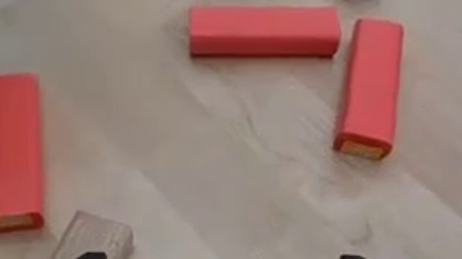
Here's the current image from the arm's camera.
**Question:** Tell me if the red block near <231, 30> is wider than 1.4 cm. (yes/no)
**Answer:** Yes.

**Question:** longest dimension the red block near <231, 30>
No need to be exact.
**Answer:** 7 cm.

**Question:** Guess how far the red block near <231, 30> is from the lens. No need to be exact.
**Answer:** 27 cm.

